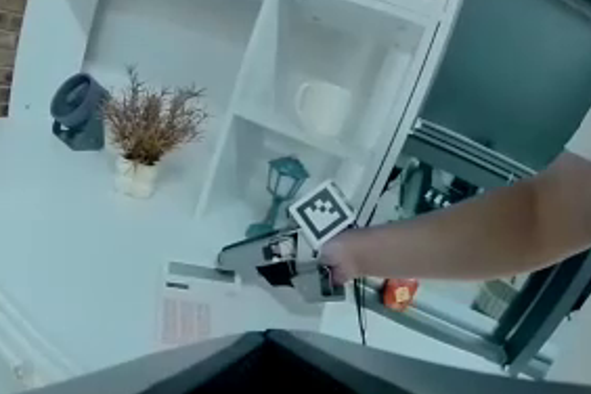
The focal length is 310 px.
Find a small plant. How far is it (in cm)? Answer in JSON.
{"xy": [149, 120], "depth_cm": 60.2}
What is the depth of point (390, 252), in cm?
38.5
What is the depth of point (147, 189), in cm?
67.1
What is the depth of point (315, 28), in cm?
67.6
